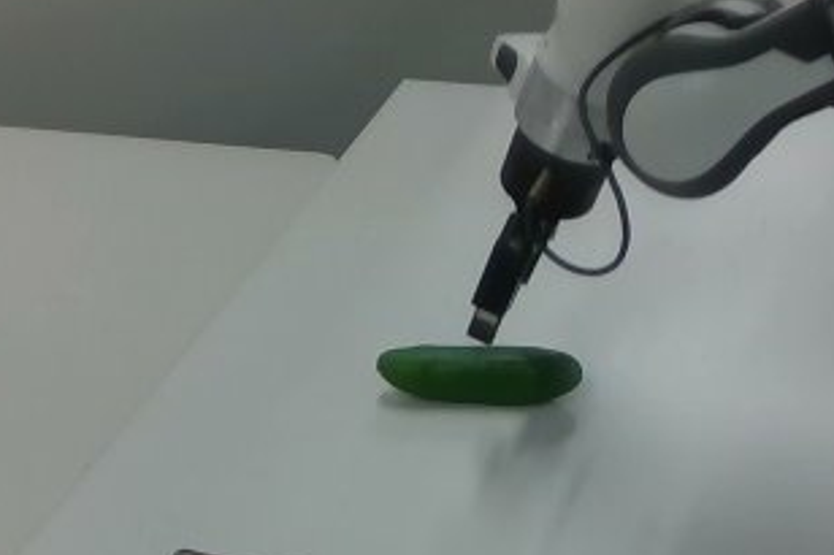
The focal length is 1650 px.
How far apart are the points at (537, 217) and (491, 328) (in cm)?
9.9
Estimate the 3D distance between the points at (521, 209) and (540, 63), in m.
0.11
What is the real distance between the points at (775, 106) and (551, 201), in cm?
23.5
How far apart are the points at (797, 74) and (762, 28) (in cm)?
3.5
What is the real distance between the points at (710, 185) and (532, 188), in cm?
18.5
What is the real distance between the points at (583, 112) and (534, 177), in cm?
7.0
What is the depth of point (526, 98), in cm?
116.9
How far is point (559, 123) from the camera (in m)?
1.15
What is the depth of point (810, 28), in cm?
96.2
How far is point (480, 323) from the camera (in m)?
1.27
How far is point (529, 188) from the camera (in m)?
1.20
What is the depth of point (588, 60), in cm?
111.7
